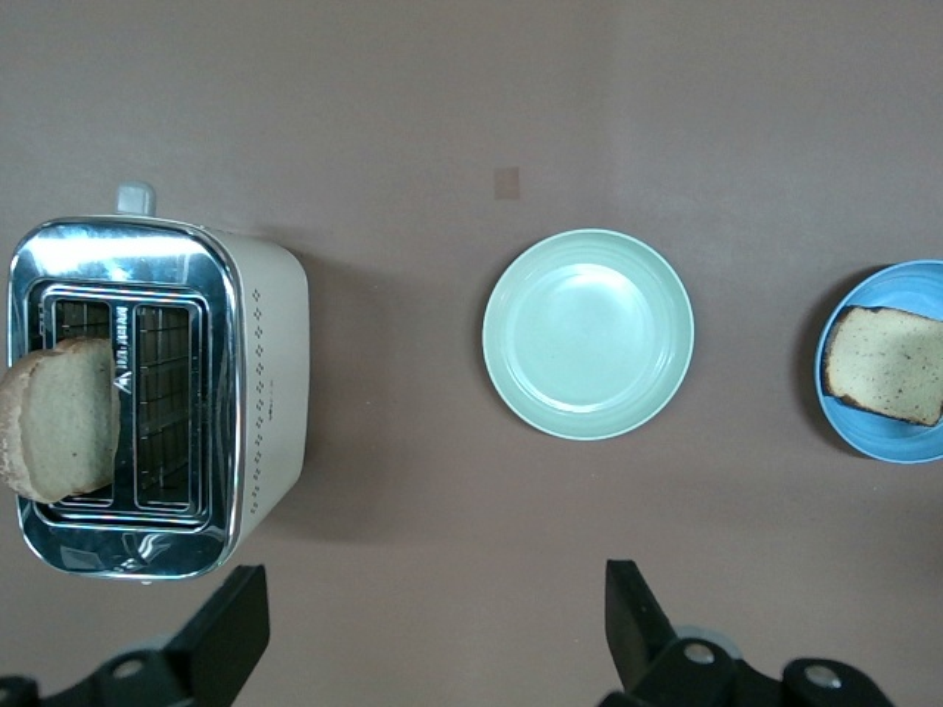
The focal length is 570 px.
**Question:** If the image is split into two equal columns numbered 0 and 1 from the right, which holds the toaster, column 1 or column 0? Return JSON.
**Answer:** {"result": "column 1"}

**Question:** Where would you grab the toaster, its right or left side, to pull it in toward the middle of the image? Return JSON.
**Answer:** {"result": "right"}

